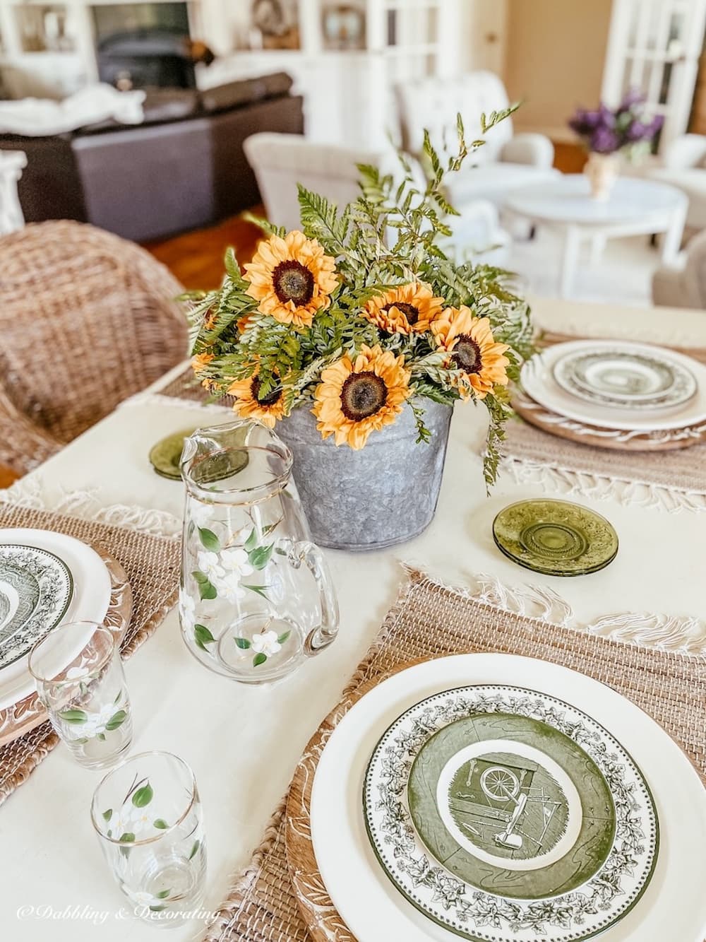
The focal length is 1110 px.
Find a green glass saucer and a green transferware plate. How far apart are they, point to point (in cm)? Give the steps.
Green glass saucer: at (555, 537), depth ~ 115.2 cm
Green transferware plate: at (511, 805), depth ~ 84.6 cm
Offset across the image ~ 20.7 cm
Depth offset = 115.2 - 84.6 = 30.6 cm
Total distance = sqrt(offset across the image**2 + depth offset**2) = sqrt(20.7**2 + 30.6**2) = 36.9 cm
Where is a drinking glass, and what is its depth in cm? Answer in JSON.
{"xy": [152, 834], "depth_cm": 82.8}
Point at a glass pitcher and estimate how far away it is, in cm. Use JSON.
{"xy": [248, 557], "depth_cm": 94.5}
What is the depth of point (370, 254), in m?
1.01
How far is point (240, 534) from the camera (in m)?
0.94
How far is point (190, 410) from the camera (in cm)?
144.4
